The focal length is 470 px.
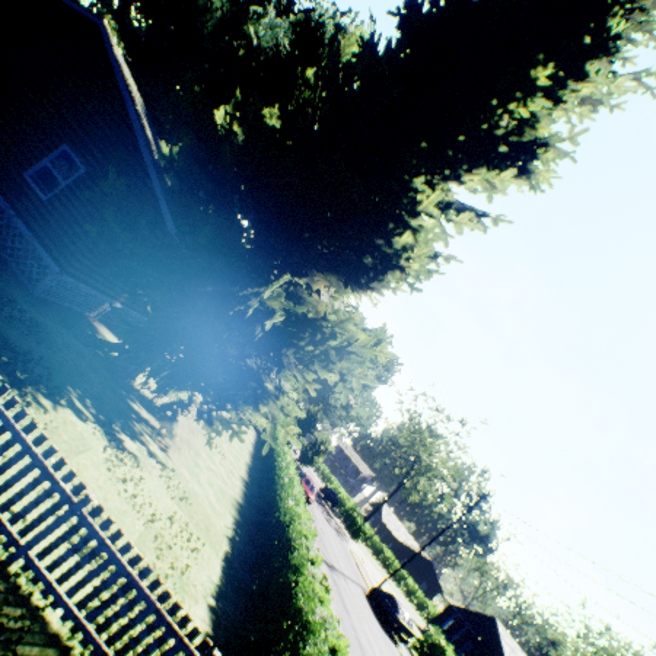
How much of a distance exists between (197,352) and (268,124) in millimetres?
17404

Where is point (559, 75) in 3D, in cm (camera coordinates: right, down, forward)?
(702, -772, 1559)

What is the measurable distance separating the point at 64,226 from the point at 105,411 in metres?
5.97

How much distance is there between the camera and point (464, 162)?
1581cm

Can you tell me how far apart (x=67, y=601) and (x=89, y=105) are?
46.7 feet

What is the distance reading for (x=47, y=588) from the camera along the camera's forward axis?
17.2ft

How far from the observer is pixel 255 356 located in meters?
15.5

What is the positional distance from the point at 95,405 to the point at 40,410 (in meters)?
2.84

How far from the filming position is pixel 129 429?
12527mm

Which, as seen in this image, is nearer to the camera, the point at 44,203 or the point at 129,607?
the point at 129,607

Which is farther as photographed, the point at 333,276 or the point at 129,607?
the point at 333,276

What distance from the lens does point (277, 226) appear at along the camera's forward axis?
14.6m

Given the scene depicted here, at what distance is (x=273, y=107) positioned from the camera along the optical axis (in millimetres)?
27892

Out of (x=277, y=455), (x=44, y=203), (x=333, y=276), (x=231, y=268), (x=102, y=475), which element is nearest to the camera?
(x=102, y=475)

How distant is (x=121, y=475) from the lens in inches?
391

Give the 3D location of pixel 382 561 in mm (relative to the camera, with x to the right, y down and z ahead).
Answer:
(7928, 35070, 68013)

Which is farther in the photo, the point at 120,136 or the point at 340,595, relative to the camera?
the point at 340,595

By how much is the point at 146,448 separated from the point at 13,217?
26.1 feet

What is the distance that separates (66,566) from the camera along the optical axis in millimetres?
6153

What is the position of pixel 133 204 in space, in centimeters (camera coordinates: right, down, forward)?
(-542, -337, 1279)

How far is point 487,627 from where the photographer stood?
1620 inches

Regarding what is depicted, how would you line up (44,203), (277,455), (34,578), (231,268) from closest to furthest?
(34,578) → (231,268) → (44,203) → (277,455)

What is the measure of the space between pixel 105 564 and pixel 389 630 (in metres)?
29.3
